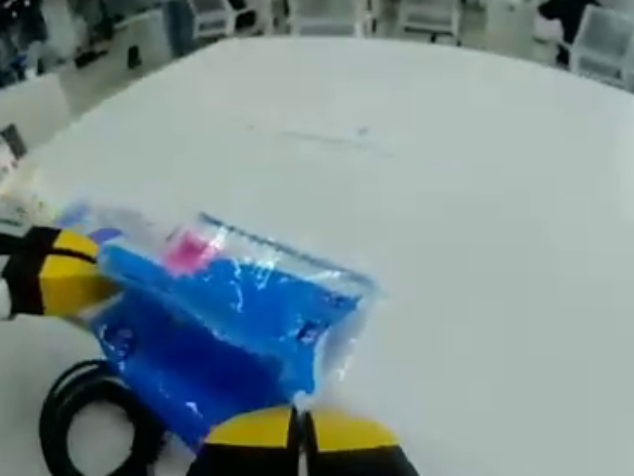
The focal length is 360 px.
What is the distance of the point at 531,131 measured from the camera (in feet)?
1.482

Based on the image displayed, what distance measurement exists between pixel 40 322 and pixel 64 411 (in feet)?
0.398

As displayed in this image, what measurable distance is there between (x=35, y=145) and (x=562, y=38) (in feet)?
11.973

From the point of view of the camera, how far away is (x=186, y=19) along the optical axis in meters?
2.922

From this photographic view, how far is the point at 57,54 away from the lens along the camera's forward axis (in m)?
3.687

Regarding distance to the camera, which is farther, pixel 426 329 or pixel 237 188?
pixel 237 188

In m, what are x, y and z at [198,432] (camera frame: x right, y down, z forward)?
(-0.048, 0.079, 0.128)

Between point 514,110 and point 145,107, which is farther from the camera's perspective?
point 145,107

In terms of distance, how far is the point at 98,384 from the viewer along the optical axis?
0.702 feet

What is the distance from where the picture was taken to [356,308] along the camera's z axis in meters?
0.135

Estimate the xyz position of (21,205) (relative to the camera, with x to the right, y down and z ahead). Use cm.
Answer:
(-35.7, -4.3, 33.4)

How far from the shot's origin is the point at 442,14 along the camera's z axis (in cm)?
244.2

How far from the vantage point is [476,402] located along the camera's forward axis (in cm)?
19.8

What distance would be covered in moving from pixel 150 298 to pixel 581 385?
0.275m

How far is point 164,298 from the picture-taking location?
147 millimetres

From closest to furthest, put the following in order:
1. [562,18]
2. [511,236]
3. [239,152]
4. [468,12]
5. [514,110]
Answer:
[511,236] → [239,152] → [514,110] → [562,18] → [468,12]

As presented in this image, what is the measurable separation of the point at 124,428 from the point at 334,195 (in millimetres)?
285

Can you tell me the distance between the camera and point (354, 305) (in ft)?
0.444

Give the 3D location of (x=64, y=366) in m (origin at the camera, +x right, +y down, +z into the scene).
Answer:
(-0.209, 0.106, 0.236)

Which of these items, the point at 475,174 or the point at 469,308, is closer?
the point at 469,308

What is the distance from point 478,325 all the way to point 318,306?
16.1 centimetres

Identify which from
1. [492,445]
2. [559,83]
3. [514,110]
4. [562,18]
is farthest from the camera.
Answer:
[562,18]

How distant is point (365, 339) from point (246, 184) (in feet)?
0.756
